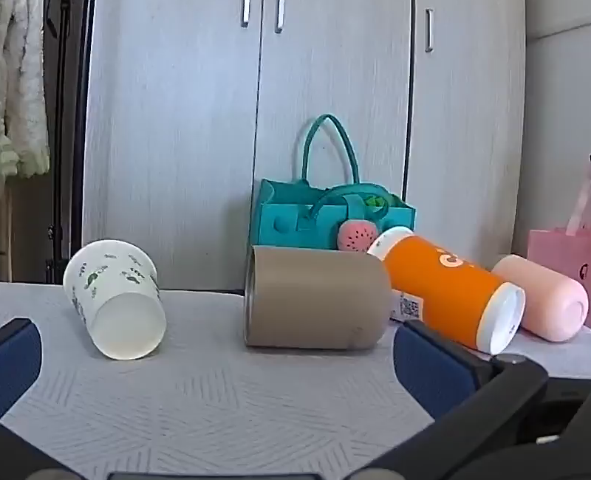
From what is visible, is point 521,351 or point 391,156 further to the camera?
point 391,156

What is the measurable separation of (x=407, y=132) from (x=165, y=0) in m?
0.60

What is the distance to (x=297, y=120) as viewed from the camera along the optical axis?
3.692 feet

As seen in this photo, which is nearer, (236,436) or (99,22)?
(236,436)

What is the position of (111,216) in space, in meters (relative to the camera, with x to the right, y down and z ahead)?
(-0.363, -0.046, 1.049)

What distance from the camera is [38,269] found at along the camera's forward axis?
4.078 feet

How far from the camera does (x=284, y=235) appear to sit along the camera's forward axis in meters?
0.96

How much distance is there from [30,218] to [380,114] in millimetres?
839

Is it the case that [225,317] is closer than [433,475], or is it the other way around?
[433,475]

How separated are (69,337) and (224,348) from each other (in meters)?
0.12

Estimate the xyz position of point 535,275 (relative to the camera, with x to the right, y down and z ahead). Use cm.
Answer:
(22.9, 3.7, 48.7)

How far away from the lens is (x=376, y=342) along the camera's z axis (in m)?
0.41

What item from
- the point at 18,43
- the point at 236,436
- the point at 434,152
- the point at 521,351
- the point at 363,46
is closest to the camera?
the point at 236,436

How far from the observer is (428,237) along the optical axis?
50.27 inches

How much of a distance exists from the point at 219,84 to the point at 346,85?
27.4 cm

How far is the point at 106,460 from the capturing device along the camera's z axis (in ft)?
0.79

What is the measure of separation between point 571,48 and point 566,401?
4.302 ft

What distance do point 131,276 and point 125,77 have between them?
2.489ft

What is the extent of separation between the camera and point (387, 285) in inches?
16.09

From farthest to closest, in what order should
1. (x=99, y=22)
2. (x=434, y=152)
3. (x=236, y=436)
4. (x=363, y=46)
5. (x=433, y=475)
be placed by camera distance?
1. (x=434, y=152)
2. (x=363, y=46)
3. (x=99, y=22)
4. (x=236, y=436)
5. (x=433, y=475)

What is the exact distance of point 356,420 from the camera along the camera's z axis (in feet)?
1.03

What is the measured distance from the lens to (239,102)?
3.550 feet

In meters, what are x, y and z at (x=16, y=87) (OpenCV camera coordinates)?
(-0.505, -0.277, 0.884)
